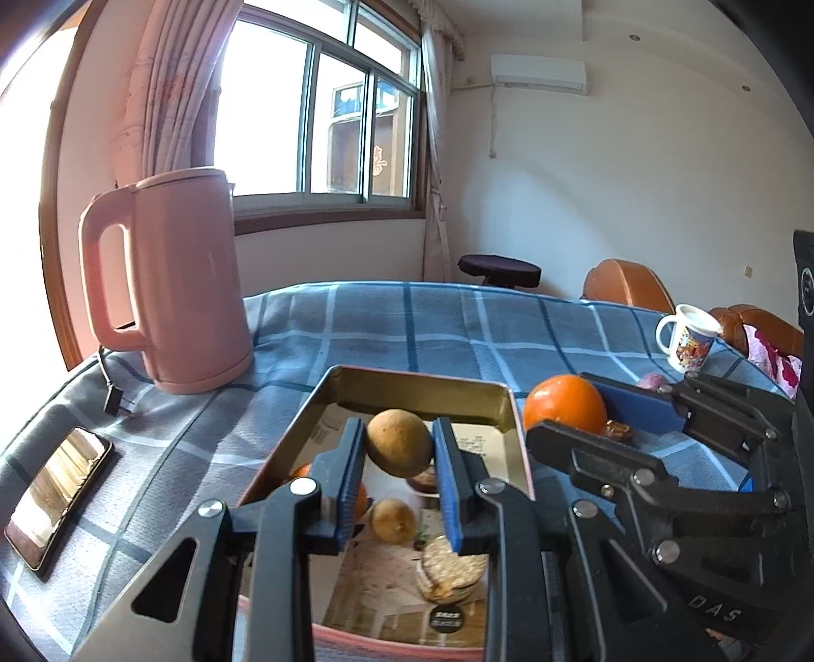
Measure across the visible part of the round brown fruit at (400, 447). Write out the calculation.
True size ~ 2.5 cm
Edges: (400, 409), (400, 477)
Size in pixels = 477 - 409 = 68 px
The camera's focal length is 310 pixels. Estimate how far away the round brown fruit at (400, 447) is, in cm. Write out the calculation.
Distance from the camera = focal length * true size / size in pixels = 310 * 2.5 / 68 = 11.4 cm
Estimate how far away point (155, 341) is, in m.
0.249
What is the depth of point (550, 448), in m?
0.098
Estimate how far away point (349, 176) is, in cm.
160.6
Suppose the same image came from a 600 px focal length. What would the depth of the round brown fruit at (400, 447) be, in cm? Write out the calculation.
Distance from the camera = focal length * true size / size in pixels = 600 * 2.5 / 68 = 22.1 cm
